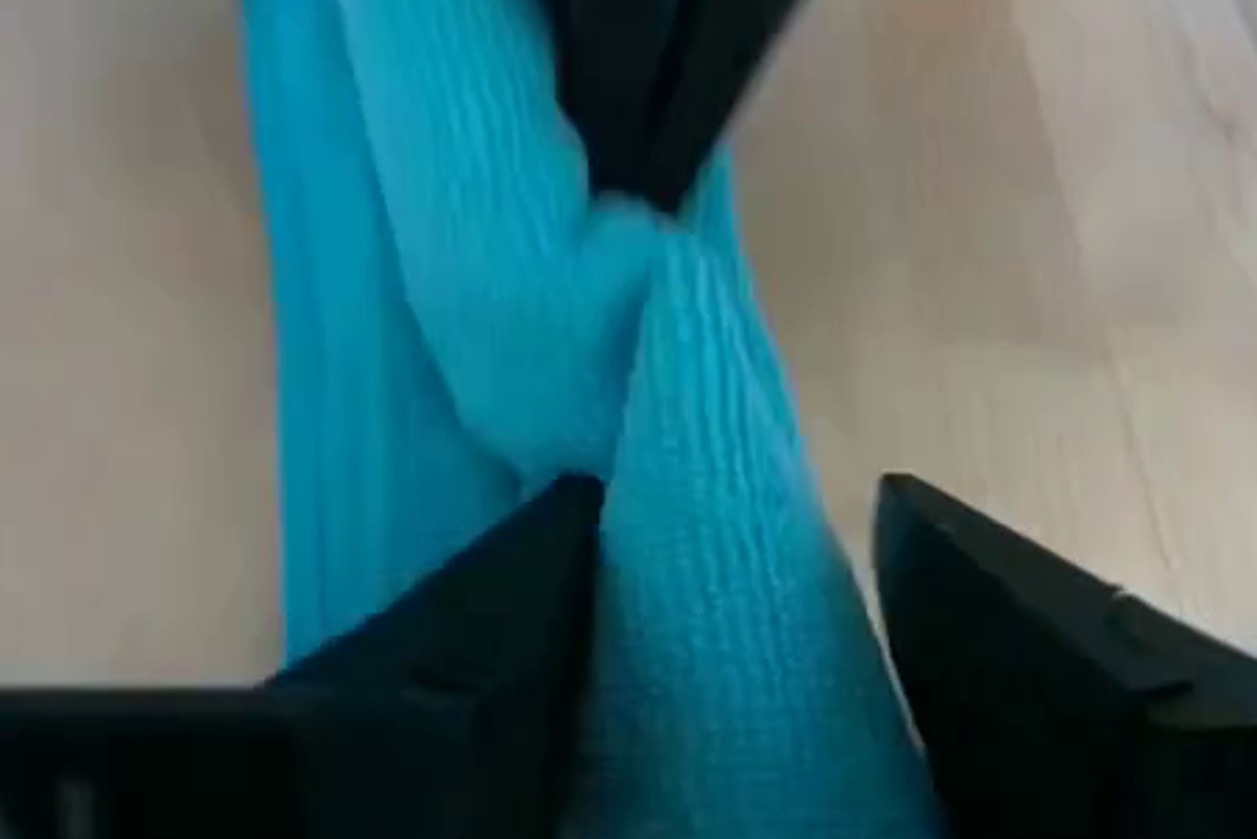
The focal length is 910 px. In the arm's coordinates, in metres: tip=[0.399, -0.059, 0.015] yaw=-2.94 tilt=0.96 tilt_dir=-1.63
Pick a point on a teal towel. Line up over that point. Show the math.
Teal towel: pixel (673, 416)
Where the gripper would land: (735, 522)
Gap right in the image ≈ -0.014 m
Gap up in the image ≈ 0.005 m
Image right, in the arm's axes = (cos(yaw), sin(yaw)) = (cos(-2.94), sin(-2.94)) = (-0.980, -0.200)
Image up, in the arm's axes = (-sin(yaw), cos(yaw)) = (0.200, -0.980)
Move = gap right × image right + gap up × image up = -0.014 × (-0.980, -0.200) + 0.005 × (0.200, -0.980) = (0.015, -0.002) m
Target = tip + move = (0.399, -0.059) + (0.015, -0.002) = (0.414, -0.061) m
Length of the move = √(0.015² + (-0.002)²) = 0.015 m
Lined up already (within 0.02 m)? 0.015 < 0.02, so yes
